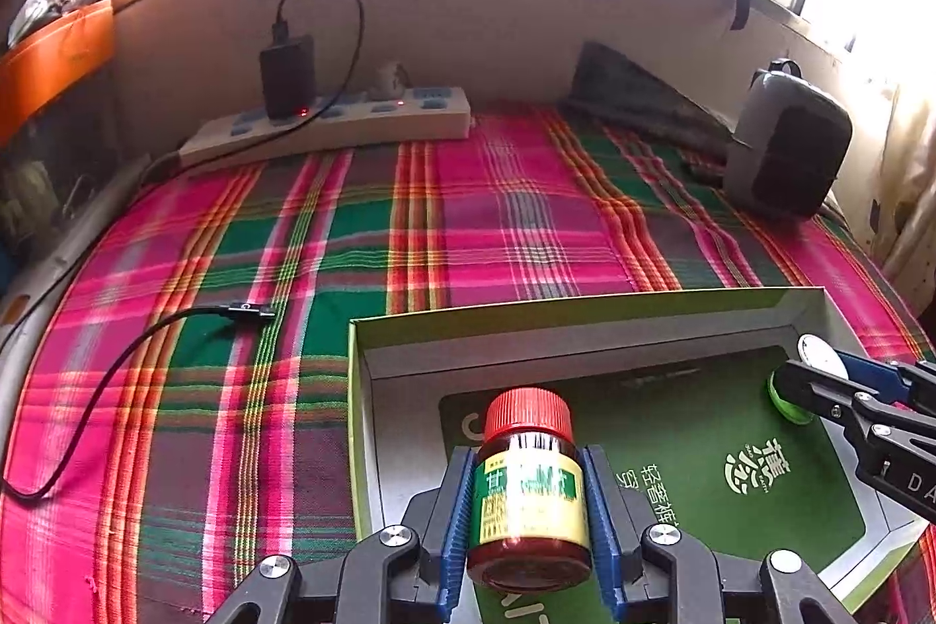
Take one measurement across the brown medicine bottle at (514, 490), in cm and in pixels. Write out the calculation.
True size ≈ 2.8 cm
Edge pixels: (473, 493), (584, 487)
Apparent size = √((584 − 473)² + (493 − 487)²) = 111 px
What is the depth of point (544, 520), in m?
0.086
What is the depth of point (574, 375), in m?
0.169
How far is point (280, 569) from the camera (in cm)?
6.1
